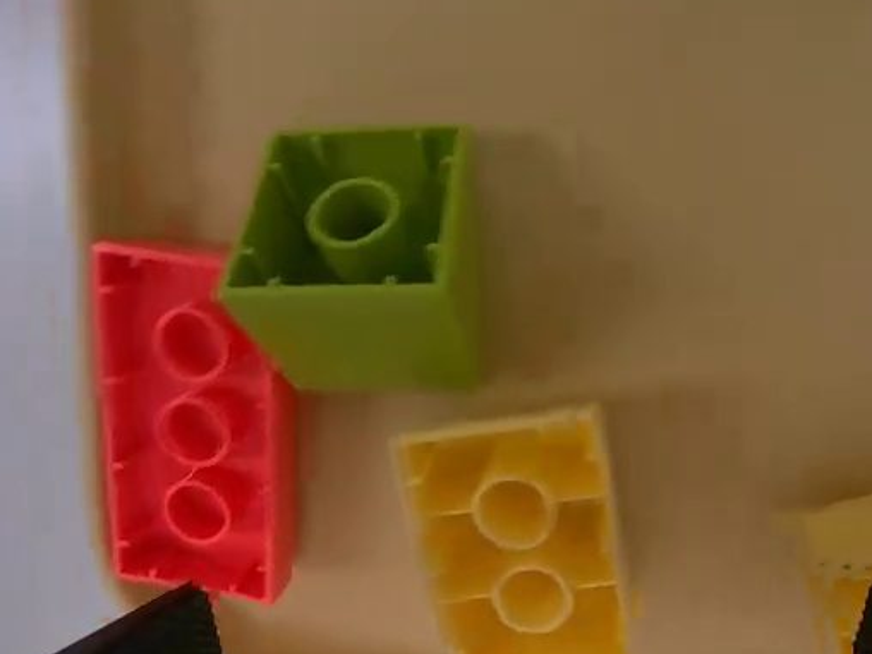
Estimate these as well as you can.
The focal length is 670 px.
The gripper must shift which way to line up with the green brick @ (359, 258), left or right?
left
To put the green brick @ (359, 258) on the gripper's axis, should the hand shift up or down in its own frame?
up
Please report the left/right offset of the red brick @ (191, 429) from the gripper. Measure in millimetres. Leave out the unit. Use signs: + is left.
66
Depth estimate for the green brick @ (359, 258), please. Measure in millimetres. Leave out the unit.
98
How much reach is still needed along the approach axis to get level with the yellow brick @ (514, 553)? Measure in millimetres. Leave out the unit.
19
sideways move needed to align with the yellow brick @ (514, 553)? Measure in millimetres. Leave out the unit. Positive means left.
4
